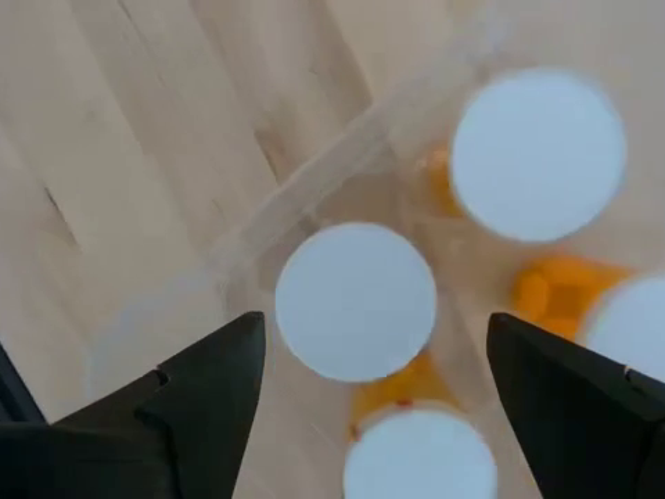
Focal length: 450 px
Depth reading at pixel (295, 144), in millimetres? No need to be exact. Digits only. 191
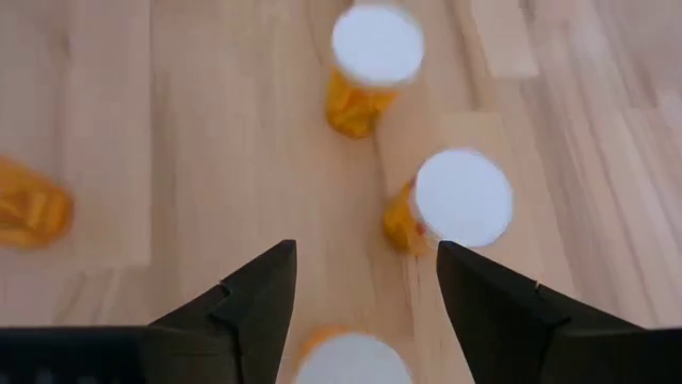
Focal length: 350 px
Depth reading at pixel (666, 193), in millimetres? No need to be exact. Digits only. 250
